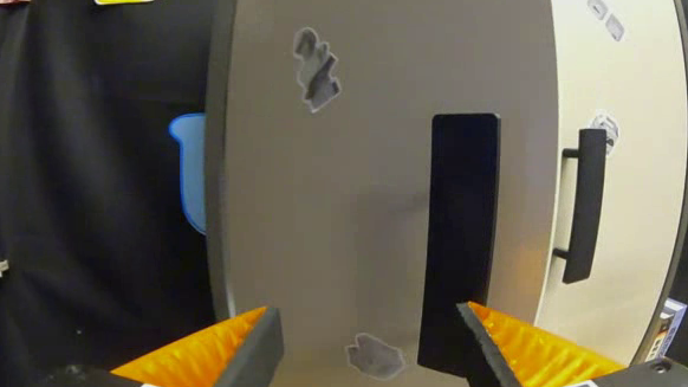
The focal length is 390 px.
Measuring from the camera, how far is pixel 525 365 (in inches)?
4.01

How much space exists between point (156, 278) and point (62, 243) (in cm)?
28.3

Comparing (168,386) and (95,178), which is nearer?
(168,386)

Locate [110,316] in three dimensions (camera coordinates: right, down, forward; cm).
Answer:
(-64.3, 41.6, 85.9)

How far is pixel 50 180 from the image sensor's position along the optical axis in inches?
29.86

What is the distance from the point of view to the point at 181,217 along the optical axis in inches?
34.65

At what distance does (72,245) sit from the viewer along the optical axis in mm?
802

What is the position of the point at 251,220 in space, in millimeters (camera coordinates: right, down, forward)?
(-83, 29, 333)

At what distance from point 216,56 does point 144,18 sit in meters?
0.688

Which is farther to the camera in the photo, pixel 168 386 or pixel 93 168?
pixel 93 168

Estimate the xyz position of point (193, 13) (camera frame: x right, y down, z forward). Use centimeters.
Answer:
(-39.8, -50.1, 80.8)

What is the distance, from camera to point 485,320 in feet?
0.467

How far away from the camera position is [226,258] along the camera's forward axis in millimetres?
362

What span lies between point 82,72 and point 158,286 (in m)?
0.650

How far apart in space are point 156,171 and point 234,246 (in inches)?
24.44

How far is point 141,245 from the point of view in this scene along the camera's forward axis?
0.863 meters

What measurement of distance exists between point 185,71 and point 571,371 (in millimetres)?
958

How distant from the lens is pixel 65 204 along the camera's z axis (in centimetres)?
78.4

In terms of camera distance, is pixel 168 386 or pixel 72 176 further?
pixel 72 176

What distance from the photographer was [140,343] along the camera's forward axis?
89.1cm

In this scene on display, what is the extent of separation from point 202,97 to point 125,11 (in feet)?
1.168
